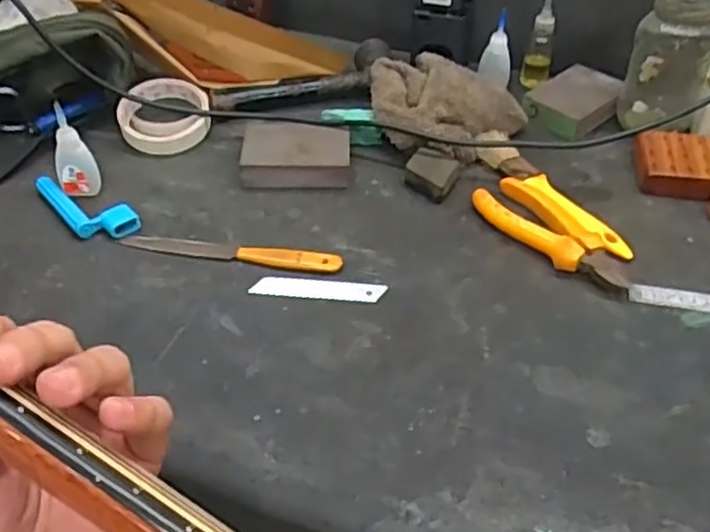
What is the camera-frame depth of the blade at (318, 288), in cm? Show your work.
Edge pixels: (254, 284), (384, 293)
Real span across the line of sight ≈ 10.2 cm
Span in pixels = √((384 - 254)² + (293 - 284)²) = 130 px
Focal length ≈ 700 px
Distance = focal length · real span / span in pixels = 700 · 10.2 / 130 = 54.9 cm
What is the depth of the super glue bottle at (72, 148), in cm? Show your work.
Edge pixels: (54, 100), (86, 196)
Real span across the line of sight ≈ 8.7 cm
Span in pixels = √((86 - 54)² + (196 - 100)²) = 101 px
Distance = focal length · real span / span in pixels = 700 · 8.7 / 101 = 60.3 cm
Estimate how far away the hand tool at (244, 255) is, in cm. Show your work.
Edge pixels: (120, 243), (343, 265)
Real span across the line of sight ≈ 18.3 cm
Span in pixels = √((343 - 120)² + (265 - 243)²) = 224 px
Distance = focal length · real span / span in pixels = 700 · 18.3 / 224 = 57.2 cm
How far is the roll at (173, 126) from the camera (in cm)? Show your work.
Edge pixels: (116, 119), (211, 119)
Real span across the line of sight ≈ 9.3 cm
Span in pixels = 211 - 116 = 95 px
Distance = focal length · real span / span in pixels = 700 · 9.3 / 95 = 68.5 cm
